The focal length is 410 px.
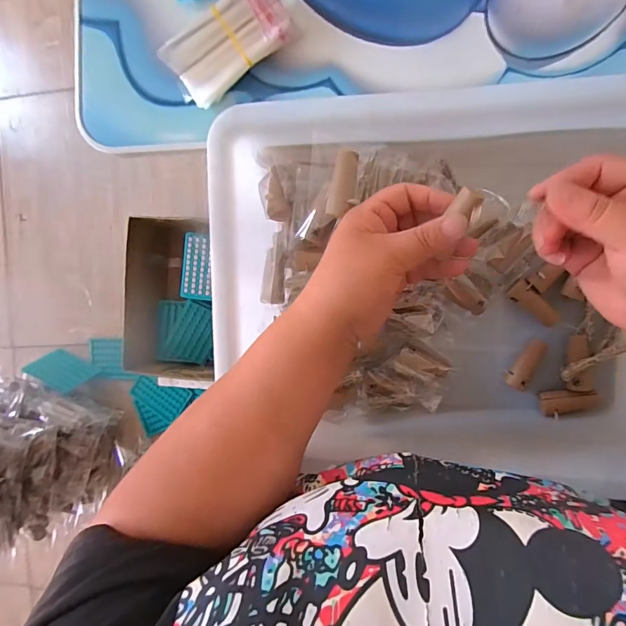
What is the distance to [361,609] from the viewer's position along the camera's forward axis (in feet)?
0.619

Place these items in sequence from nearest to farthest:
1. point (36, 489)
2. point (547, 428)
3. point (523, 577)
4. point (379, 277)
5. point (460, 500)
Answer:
1. point (523, 577)
2. point (460, 500)
3. point (379, 277)
4. point (547, 428)
5. point (36, 489)

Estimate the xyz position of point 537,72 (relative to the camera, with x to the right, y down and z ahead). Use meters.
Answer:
(0.177, -0.189, 0.300)

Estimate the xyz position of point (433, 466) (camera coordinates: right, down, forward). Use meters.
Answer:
(0.079, 0.098, 0.258)

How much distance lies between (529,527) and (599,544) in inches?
1.23

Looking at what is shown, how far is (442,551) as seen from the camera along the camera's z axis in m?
0.203

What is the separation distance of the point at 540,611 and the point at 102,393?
1.033 metres

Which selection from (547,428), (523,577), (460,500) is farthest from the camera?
(547,428)

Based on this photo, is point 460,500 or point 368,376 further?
point 368,376

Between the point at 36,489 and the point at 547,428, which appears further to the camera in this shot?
the point at 36,489

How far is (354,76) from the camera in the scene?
1.107 feet

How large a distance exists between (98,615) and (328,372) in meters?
0.174

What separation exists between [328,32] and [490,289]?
264 mm

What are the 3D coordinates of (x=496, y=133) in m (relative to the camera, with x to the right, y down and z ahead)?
(0.152, -0.147, 0.318)

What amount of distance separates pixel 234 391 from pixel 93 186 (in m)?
0.952

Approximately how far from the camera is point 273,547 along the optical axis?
0.718ft

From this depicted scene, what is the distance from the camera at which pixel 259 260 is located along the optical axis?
0.373m

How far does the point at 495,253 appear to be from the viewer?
0.358 m

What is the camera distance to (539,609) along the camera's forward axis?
0.574 feet

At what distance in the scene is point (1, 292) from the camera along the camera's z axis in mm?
1140

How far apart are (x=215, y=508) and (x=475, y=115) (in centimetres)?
35.0

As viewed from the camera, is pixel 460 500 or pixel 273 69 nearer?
pixel 460 500

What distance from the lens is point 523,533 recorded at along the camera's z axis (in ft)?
0.647
